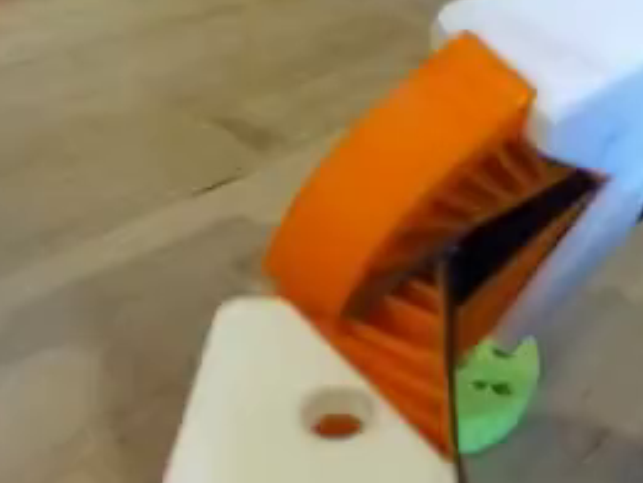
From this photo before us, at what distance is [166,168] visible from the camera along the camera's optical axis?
44.5 cm

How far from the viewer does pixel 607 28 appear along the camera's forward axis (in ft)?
0.53

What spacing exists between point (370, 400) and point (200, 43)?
1.461 ft

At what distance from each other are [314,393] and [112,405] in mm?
229

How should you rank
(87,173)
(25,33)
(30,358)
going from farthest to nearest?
(25,33) → (87,173) → (30,358)

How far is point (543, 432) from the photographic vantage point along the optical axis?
1.159 ft

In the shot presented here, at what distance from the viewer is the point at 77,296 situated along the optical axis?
0.38 meters

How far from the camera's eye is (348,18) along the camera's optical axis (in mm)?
592

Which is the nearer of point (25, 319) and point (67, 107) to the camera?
point (25, 319)

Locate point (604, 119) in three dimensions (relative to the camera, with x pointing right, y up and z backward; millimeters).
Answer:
(53, 23, -162)

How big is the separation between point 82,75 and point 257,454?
413 mm

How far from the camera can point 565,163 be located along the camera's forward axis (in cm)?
16.3

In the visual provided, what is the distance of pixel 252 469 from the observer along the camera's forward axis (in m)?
0.11

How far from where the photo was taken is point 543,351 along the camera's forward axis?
38.7 cm

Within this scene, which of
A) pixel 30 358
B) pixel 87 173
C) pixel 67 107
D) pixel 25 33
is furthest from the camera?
pixel 25 33

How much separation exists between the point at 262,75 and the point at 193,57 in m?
0.04

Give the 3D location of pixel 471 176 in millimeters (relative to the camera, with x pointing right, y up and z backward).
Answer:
(25, 11, -147)

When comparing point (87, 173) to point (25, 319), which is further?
point (87, 173)

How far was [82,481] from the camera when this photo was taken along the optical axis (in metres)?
0.32

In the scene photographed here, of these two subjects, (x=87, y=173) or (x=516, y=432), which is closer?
(x=516, y=432)

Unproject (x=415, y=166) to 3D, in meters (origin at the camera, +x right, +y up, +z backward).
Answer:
(0.015, 0.012, -0.142)

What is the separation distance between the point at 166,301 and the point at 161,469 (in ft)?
0.26

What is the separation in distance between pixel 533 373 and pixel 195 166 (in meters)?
0.20
